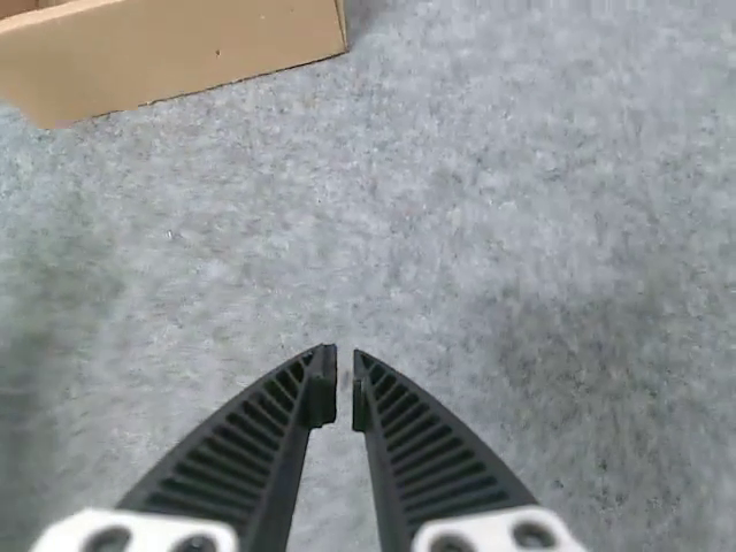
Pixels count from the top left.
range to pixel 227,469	89 millimetres.
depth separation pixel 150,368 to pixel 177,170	38 millimetres.
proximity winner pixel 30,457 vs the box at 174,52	Pixel 30,457.
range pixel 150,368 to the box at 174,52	163 millimetres.
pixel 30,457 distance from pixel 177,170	156 millimetres.
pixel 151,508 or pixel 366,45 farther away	Pixel 366,45.
